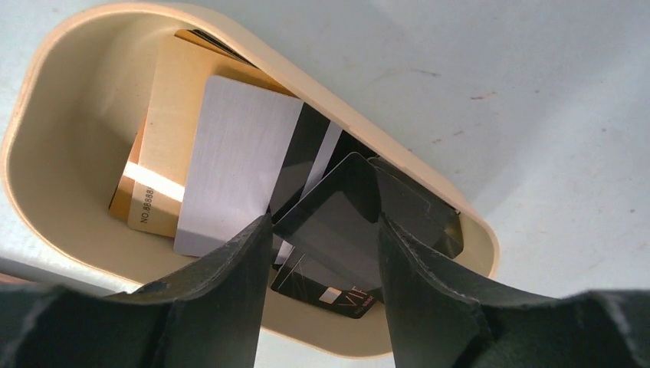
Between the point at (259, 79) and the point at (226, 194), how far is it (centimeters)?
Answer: 4.9
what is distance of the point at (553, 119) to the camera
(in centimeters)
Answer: 16.3
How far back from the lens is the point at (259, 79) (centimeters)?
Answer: 12.2
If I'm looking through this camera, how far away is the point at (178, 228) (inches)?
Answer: 5.7
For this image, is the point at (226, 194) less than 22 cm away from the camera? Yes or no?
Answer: Yes.
